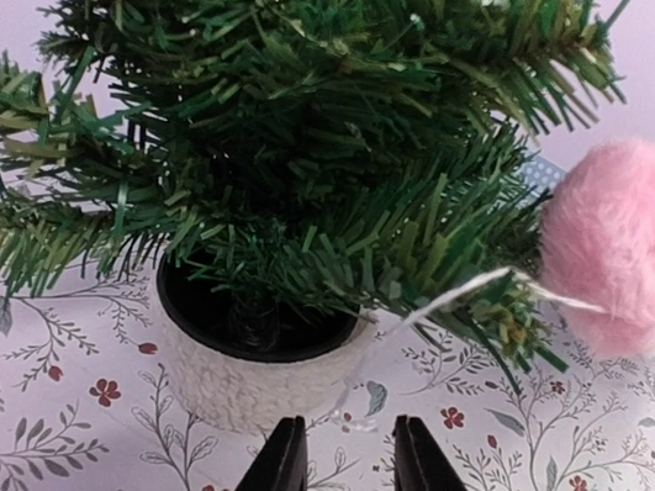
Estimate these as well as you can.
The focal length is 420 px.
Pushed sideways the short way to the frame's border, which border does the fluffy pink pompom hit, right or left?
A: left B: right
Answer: B
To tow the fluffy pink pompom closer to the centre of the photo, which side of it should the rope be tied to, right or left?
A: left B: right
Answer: A
